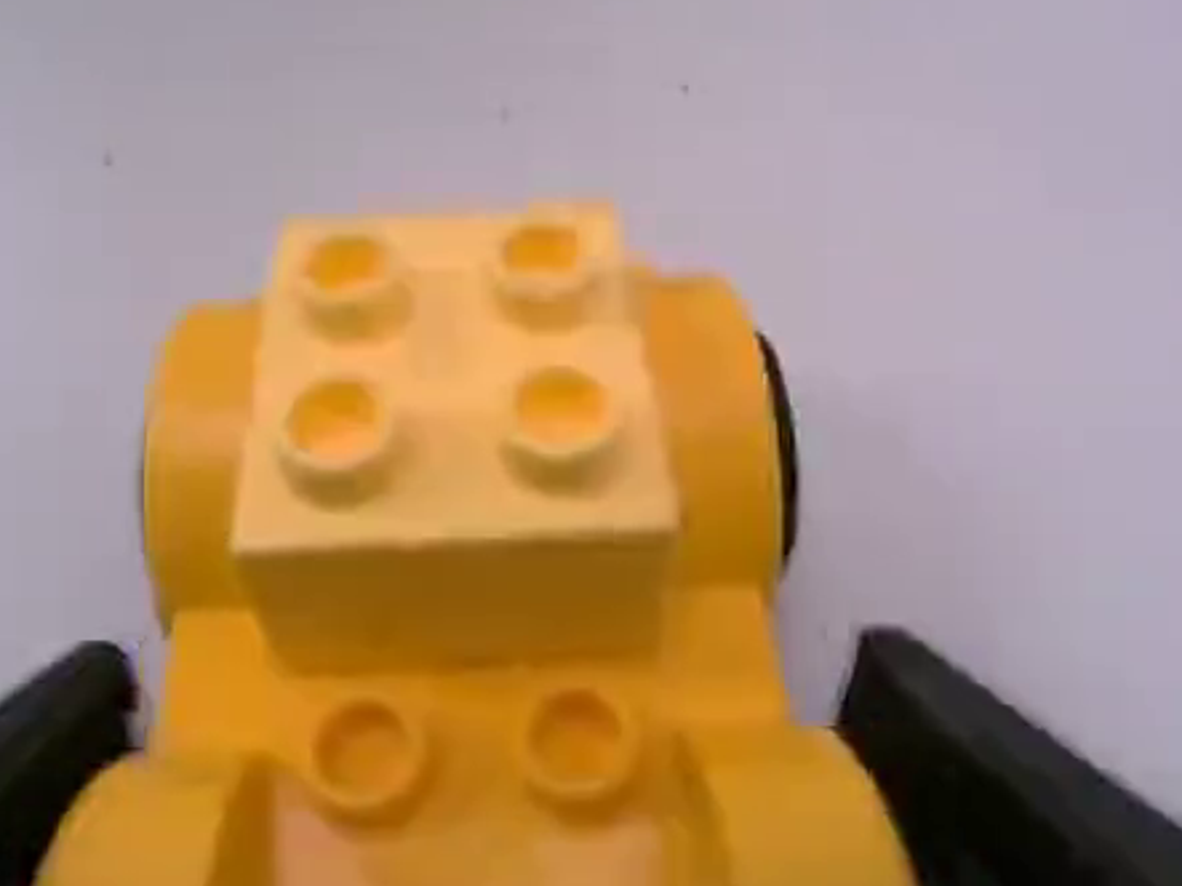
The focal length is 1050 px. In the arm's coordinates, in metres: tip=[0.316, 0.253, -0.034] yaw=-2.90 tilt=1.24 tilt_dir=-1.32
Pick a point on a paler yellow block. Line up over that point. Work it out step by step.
Paler yellow block: pixel (452, 433)
Where the gripper would land: (496, 694)
Error right in the picture: about -0.002 m
Error up in the picture: about 0.007 m
Picture right, in the arm's axes = (cos(yaw), sin(yaw)) = (cos(-2.90), sin(-2.90)) = (-0.971, -0.239)
Picture up, in the arm's axes = (-sin(yaw), cos(yaw)) = (0.239, -0.971)
Move = error right * picture right + error up * picture up = -0.002 * (-0.971, -0.239) + 0.007 * (0.239, -0.971) = (0.004, -0.006) m
Goal = tip + move = (0.316, 0.253) + (0.004, -0.006) = (0.320, 0.247) m
Length of the move = sqrt(0.004^2 + (-0.006)^2) = 0.007 m
Lined up before moving (within 0.02 m)? 0.007 < 0.02, so yes
